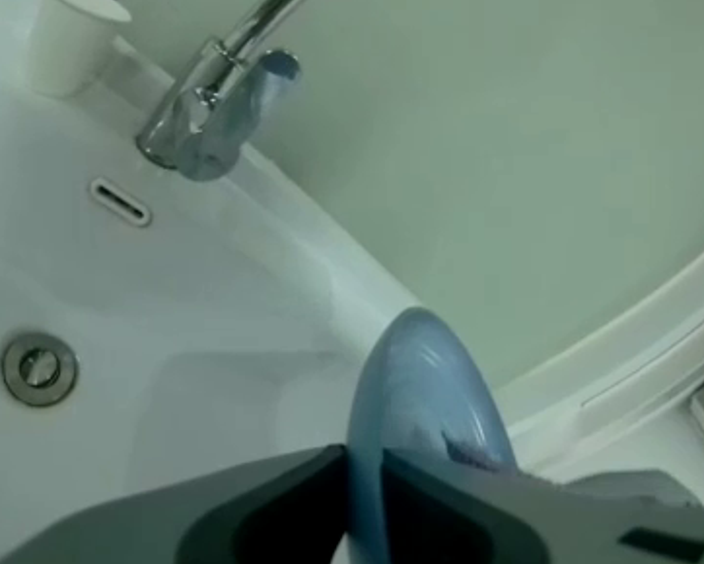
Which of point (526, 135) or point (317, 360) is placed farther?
point (526, 135)

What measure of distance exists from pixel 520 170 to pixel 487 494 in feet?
1.920

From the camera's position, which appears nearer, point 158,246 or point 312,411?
point 158,246

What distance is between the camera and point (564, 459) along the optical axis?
199.2 cm

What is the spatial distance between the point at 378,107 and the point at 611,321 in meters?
1.213

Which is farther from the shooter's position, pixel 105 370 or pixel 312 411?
pixel 312 411

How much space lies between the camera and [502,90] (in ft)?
1.318

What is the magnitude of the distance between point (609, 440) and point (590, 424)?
39.58 inches

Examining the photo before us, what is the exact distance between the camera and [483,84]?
0.395 meters

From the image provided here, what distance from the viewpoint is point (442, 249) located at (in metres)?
0.598

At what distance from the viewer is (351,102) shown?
39.8 centimetres

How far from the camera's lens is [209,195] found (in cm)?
26.1

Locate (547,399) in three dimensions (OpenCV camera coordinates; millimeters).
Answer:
(788, 463, 991)

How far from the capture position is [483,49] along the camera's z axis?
360 millimetres

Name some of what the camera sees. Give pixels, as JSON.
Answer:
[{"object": "white cup", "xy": [70, 34]}, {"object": "plate", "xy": [419, 389]}, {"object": "drain", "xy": [37, 370]}]

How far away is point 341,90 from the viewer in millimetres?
387

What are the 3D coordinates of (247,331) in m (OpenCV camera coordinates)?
(-0.109, 0.051, 0.293)

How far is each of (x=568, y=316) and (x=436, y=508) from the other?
1.061 metres
